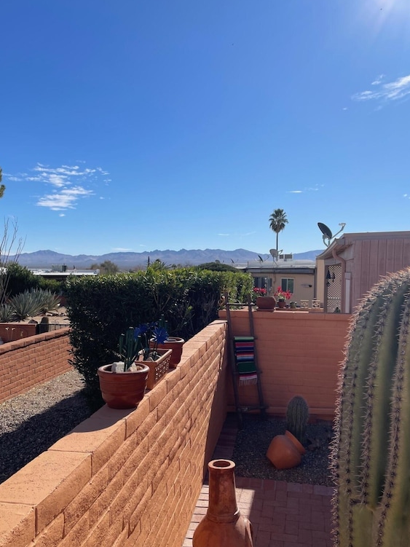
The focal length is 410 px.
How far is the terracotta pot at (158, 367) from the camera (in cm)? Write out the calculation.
Endpoints: (171, 350), (147, 390)
Physical span ≈ 29.7 cm
Span in the image = sqrt((171 - 147)^2 + (390 - 350)^2) = 47 px
Distance = focal length * physical span / span in the image = 410 * 29.7 / 47 = 259.1 cm
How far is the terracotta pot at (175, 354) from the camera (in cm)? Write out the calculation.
Endpoints: (149, 344), (183, 344)
Physical span ≈ 26.8 cm
Span in the image = 183 - 149 = 34 px
Distance = focal length * physical span / span in the image = 410 * 26.8 / 34 = 323.2 cm
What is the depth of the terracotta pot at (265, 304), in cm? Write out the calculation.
Endpoints: (255, 304), (275, 304)
Physical span ≈ 30.7 cm
Span in the image = 275 - 255 = 20 px
Distance = focal length * physical span / span in the image = 410 * 30.7 / 20 = 629.4 cm
